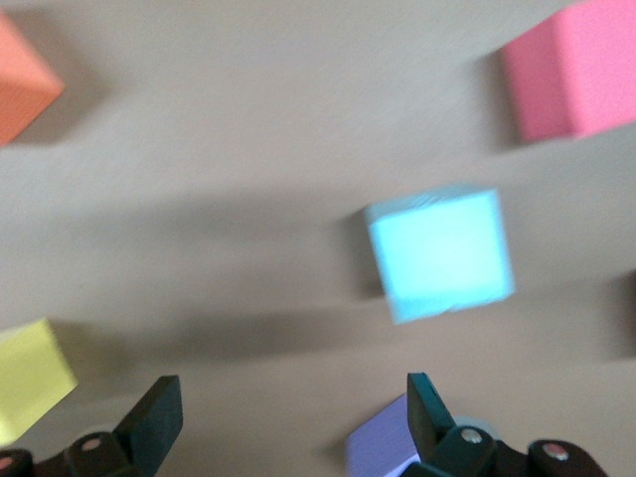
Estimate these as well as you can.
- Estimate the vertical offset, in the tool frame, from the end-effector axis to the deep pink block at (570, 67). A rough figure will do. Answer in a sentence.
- The up/down move of the end effector in its own frame that lines it up with the deep pink block at (570, 67) is 138 millimetres up.
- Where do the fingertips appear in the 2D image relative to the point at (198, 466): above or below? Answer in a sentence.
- The fingertips appear above the point at (198, 466) in the 2D image.
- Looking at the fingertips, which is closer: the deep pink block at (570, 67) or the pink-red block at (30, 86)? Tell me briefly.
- Nearer: the deep pink block
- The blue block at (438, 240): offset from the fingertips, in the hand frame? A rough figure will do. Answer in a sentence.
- The blue block at (438, 240) is 73 millimetres right, 55 millimetres up and 43 millimetres forward.
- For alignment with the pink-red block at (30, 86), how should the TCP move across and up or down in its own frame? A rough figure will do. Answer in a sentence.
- Aligning the claw with the pink-red block at (30, 86) in the gripper frame takes 163 millimetres left and 144 millimetres up.
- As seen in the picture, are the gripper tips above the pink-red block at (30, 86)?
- No.
